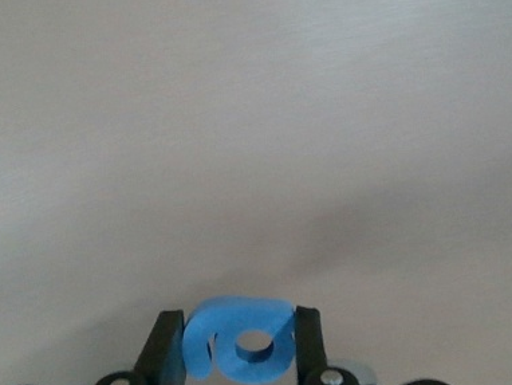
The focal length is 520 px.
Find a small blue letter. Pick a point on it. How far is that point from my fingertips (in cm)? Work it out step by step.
Where the fingertips would meet: pixel (238, 336), depth ≈ 16.4 cm
Small blue letter: pixel (219, 350), depth ≈ 15.1 cm
Forward = object depth − fingertip depth = 15.1 − 16.4 = -1.3 cm
Right of the fingertips ≈ -0.5 cm
Down from the fingertips ≈ 0.0 cm
Total distance = √(forward² + right² + down²) = √((-1.3)² + (-0.5)² + 0.0²) = 1.4 cm
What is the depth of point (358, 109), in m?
0.21
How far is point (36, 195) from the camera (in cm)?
21.4
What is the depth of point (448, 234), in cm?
21.3
